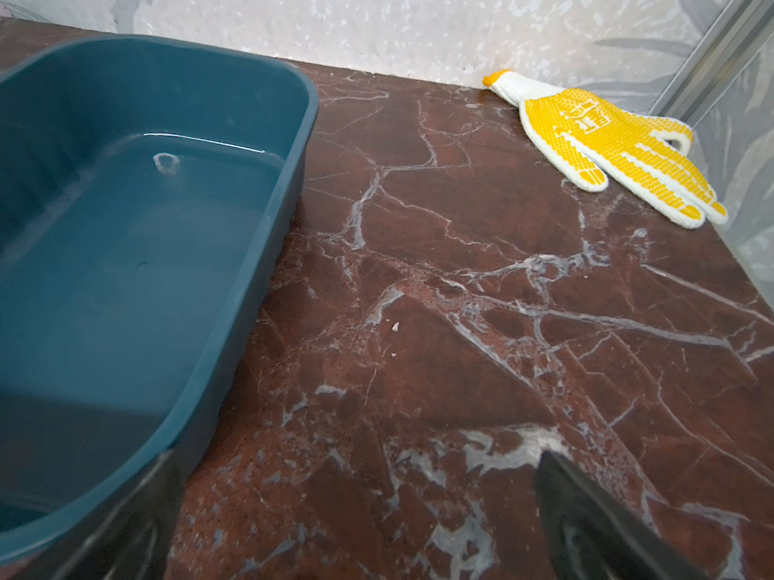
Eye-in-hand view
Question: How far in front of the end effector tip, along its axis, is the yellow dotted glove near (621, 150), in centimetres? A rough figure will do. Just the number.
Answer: 26

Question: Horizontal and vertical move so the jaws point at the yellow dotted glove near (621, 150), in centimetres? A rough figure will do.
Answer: right by 23, up by 3

